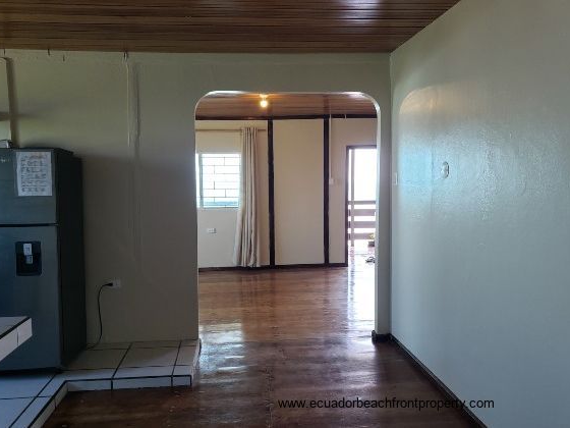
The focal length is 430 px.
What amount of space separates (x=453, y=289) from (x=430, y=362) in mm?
676

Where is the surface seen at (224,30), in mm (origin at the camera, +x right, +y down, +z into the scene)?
(-414, -1255, 2958)

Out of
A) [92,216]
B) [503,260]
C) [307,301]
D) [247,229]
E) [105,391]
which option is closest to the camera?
[503,260]

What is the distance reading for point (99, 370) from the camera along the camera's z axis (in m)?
3.08

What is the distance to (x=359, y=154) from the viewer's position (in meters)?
8.46

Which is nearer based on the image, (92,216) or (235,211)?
(92,216)

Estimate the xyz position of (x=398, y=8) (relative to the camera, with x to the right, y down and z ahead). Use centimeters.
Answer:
(69, -124, 263)

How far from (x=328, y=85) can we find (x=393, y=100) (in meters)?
0.56

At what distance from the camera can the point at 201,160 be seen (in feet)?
22.9

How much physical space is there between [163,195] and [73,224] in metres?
0.71

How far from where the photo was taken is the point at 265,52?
11.5ft

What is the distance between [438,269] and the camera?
2873mm

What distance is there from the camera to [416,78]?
3.14 metres

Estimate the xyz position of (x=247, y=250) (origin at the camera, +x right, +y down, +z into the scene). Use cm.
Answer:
(-60, 58, 694)

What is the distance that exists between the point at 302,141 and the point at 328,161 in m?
0.53

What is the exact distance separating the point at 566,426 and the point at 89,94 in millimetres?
3668

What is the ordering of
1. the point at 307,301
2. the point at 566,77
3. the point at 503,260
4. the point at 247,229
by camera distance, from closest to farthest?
the point at 566,77
the point at 503,260
the point at 307,301
the point at 247,229

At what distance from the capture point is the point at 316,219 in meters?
7.14

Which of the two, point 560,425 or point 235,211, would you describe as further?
point 235,211

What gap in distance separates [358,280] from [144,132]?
376 centimetres

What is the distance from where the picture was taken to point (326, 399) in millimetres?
2798

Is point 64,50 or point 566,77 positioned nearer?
point 566,77

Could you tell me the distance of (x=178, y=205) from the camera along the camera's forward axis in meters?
3.60
